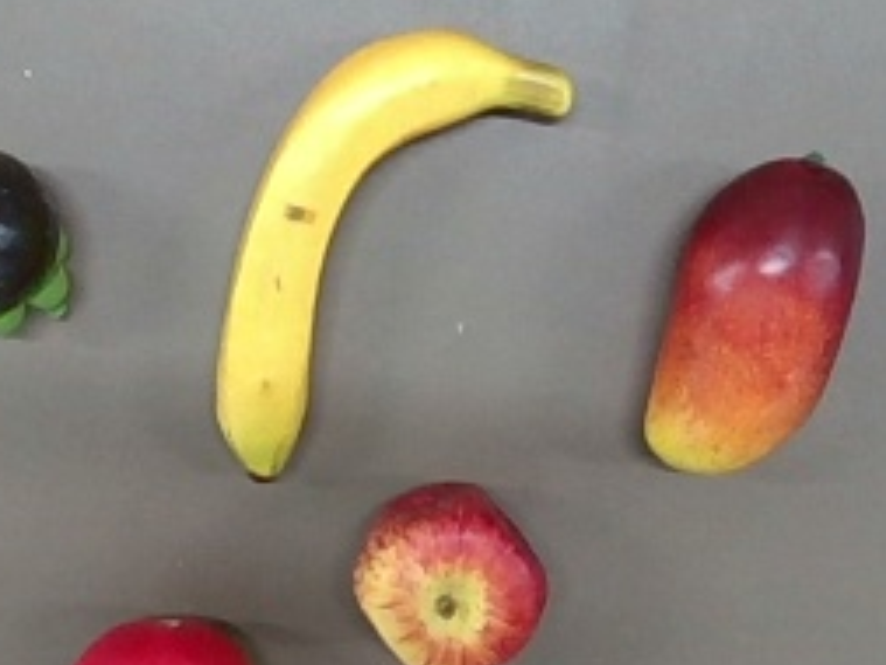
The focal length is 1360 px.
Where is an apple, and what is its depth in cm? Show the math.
Pixel: (453, 586)
Edges: (391, 500), (507, 663)
Apparent span = √((507 - 391)² + (663 - 500)²) = 200 px
Physical span ≈ 7.2 cm
Depth = focal length · physical span / apparent span = 1360 · 7.2 / 200 = 49.0 cm
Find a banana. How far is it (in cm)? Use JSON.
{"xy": [397, 89], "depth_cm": 48.2}
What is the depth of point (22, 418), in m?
0.54
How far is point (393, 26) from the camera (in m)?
0.51
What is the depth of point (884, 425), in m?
0.53
